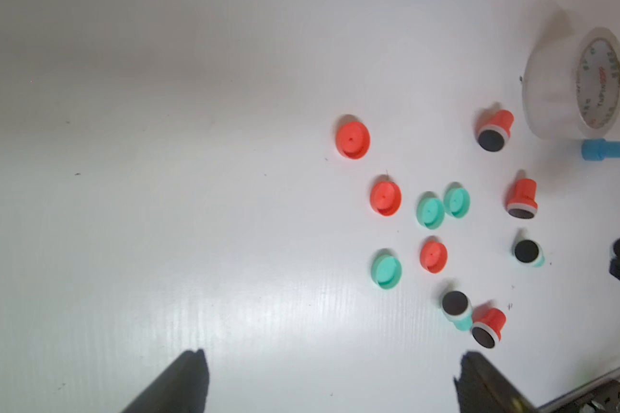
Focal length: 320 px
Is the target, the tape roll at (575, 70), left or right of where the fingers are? right
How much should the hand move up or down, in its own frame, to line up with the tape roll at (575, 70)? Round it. up 4 cm
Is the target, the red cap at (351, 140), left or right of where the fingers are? right
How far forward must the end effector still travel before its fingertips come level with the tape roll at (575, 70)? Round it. approx. 24 cm
